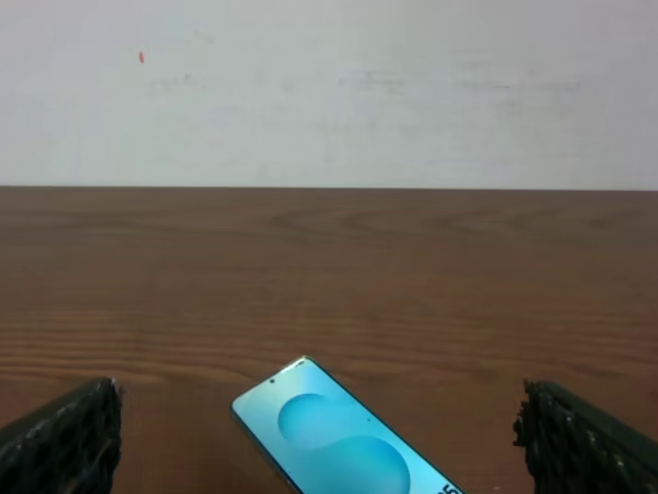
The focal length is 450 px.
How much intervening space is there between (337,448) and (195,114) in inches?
17.87

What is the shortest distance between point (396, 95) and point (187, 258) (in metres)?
0.33

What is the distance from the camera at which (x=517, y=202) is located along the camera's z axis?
59.9 cm

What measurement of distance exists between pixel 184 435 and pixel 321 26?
0.46 m

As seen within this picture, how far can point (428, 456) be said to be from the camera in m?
0.27

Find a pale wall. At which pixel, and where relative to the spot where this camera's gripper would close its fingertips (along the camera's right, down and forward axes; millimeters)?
(317, 83), offset (-12, -238, 459)

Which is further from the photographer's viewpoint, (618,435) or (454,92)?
(454,92)

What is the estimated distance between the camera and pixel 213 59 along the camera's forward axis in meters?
0.54

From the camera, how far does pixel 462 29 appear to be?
53.4 cm

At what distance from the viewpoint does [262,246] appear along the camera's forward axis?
0.48 metres

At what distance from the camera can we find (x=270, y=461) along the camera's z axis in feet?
0.85

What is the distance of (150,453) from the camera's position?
264 mm

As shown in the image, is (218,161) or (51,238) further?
(218,161)

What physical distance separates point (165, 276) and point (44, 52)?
13.18 inches

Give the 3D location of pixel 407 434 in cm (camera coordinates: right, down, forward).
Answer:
(5.0, 12.0, 28.4)

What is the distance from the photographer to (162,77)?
542 mm

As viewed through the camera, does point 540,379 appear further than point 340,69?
No

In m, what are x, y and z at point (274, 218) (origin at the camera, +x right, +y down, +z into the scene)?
(-0.066, -0.034, 0.535)
